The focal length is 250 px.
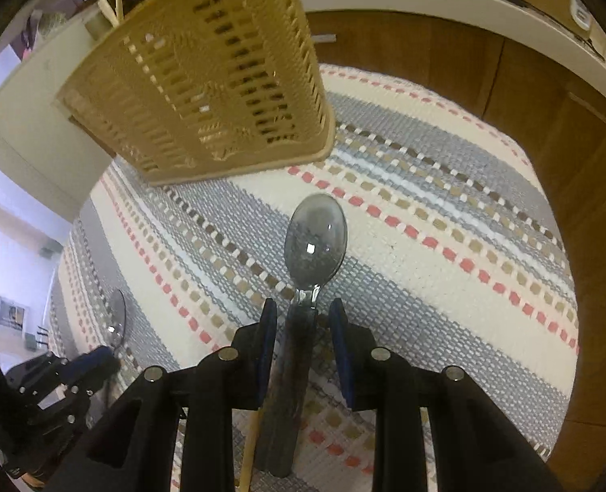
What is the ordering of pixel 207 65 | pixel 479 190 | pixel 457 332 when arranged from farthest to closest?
pixel 479 190 > pixel 457 332 > pixel 207 65

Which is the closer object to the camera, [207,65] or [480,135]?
[207,65]

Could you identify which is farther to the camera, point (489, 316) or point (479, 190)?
point (479, 190)

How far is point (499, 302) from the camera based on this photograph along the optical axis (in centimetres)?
10.9

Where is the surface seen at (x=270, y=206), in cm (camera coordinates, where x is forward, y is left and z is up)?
(15.5, 2.0, 2.5)

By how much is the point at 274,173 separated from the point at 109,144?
14.4cm

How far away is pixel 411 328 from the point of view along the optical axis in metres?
0.120

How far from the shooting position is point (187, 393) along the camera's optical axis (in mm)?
60

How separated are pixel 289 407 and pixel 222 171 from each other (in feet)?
0.518

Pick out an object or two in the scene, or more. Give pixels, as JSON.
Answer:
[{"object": "thin wooden stick", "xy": [248, 446]}]

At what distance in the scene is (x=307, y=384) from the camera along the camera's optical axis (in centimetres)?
11.0

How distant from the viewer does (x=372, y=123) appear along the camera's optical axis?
7.07 inches

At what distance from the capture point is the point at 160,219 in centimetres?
18.0

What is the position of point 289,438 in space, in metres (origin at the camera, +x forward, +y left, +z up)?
(0.094, 0.007, -0.093)

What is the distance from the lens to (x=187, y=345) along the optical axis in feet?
0.437

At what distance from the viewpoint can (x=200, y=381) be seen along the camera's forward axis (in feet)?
0.204

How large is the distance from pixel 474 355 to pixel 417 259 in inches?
2.64
